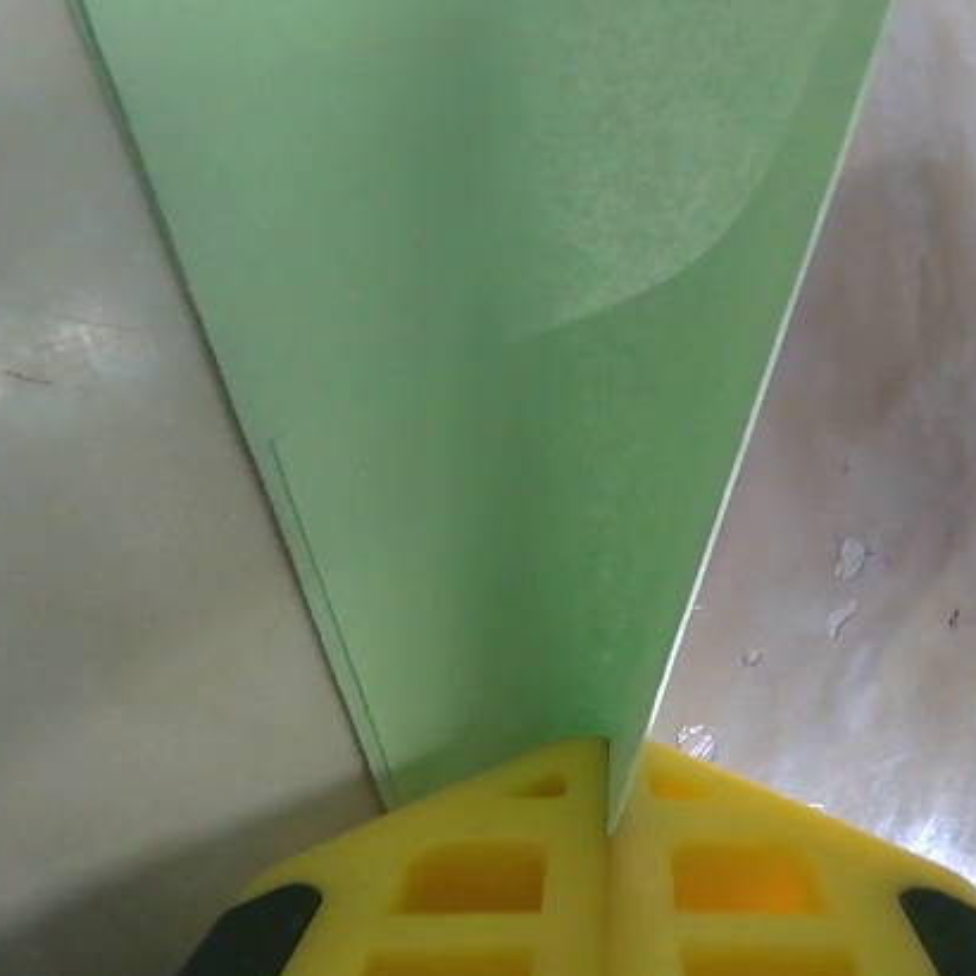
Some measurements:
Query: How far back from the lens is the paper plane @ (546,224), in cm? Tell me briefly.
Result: Approximately 9.9 cm.
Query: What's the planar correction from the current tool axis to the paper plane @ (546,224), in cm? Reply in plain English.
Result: 0.7 cm to the left and 4.9 cm up in the tool frame.
